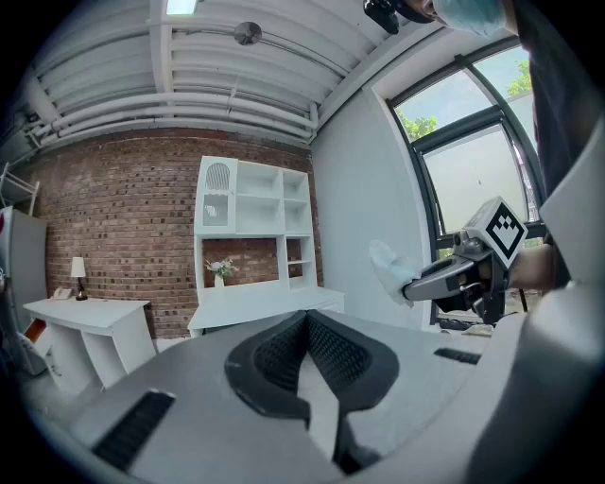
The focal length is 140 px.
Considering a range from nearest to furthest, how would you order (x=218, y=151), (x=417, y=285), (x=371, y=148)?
(x=417, y=285) → (x=371, y=148) → (x=218, y=151)

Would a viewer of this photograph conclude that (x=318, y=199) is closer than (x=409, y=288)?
No

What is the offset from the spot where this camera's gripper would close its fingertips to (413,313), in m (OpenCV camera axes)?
(0.802, 0.487, 0.736)

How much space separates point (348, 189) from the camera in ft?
4.617

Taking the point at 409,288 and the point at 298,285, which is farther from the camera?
the point at 298,285

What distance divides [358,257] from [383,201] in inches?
21.77

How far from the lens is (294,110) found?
60.08 inches

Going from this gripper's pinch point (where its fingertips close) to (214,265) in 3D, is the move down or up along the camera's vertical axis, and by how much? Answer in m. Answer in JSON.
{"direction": "down", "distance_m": 0.142}

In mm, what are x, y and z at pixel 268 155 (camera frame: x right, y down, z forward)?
(-449, -1080, 1623)

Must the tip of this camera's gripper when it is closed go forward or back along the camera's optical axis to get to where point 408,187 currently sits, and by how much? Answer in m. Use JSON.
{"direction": "forward", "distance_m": 0.784}

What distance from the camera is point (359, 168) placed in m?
1.264

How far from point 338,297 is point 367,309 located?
0.426m

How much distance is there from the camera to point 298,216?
1.598m

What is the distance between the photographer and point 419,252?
2.787ft

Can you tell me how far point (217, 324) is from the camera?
58.6 centimetres

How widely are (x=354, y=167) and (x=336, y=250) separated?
908 mm

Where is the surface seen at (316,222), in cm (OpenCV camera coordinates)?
(15.2, -23.9, 185.0)

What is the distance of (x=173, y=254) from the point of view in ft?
3.349

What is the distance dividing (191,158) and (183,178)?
25.0 cm

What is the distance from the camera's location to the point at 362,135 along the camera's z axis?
119.4cm

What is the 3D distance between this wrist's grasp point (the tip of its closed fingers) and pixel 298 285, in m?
1.309

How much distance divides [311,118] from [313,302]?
205.2cm

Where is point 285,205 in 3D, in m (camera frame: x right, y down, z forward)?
(-0.193, -0.368, 1.457)

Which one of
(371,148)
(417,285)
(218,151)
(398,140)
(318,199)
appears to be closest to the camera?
(417,285)

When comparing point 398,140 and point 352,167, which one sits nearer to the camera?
point 398,140

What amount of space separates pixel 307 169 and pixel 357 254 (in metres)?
1.366

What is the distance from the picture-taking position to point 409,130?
40.29 inches
